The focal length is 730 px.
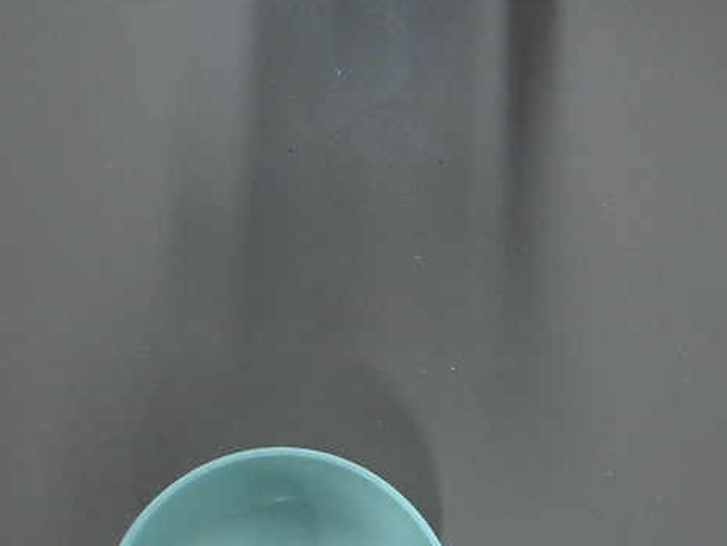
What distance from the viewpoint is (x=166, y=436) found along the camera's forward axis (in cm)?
32.9

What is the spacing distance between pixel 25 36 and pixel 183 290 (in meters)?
0.15

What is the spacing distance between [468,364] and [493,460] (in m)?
0.04

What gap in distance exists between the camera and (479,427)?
1.090ft

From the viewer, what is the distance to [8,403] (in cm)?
32.9

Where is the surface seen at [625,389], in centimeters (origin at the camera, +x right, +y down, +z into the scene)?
(11.9, 5.3, 33.5)

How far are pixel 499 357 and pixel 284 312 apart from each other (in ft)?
0.33

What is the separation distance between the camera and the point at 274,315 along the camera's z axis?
1.103ft

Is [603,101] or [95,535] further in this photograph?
[603,101]

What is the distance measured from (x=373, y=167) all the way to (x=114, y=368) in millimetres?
153

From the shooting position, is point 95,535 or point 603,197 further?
point 603,197

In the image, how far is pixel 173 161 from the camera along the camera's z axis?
13.51 inches

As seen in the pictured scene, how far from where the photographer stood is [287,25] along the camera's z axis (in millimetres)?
352

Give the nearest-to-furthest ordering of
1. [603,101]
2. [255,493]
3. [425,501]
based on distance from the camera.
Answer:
[255,493], [425,501], [603,101]

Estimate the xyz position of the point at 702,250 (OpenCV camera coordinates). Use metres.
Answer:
(0.157, -0.010, 0.343)

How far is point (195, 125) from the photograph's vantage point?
34.5 cm

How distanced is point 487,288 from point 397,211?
0.181 ft

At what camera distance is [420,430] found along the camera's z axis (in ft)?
1.09

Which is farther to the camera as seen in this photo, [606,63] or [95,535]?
[606,63]

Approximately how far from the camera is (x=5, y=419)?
328 mm

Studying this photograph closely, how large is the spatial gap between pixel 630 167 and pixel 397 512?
0.634ft

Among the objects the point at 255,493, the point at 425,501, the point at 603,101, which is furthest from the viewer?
the point at 603,101

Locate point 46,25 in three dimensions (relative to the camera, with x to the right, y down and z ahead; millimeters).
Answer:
(-155, -121, 349)
